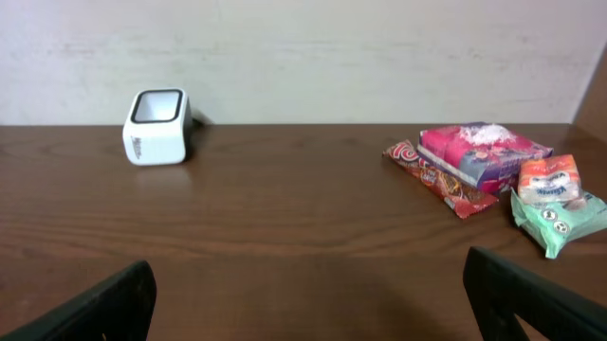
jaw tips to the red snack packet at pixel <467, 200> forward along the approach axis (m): 0.253
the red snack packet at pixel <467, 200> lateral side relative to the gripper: right
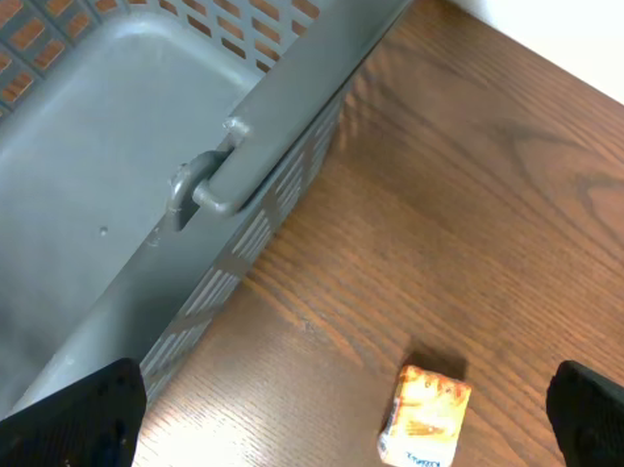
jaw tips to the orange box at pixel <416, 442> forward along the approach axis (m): 0.149
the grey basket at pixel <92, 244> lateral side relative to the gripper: left
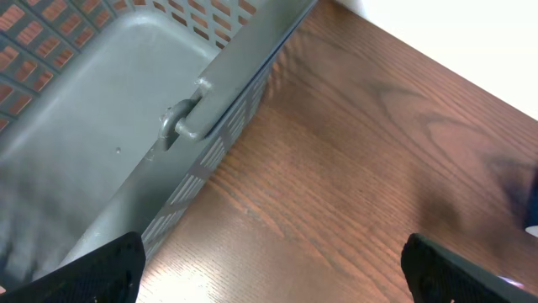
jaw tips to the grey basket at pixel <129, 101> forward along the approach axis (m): 0.297
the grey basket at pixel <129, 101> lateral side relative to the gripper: left
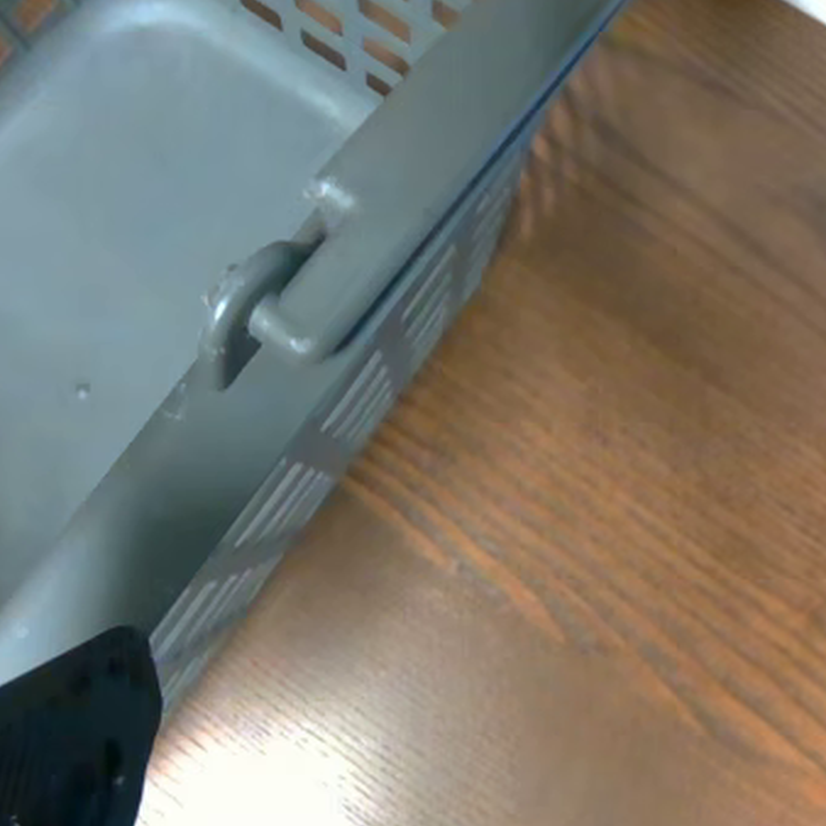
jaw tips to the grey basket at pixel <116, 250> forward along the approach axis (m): 0.297
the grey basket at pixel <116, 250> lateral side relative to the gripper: left
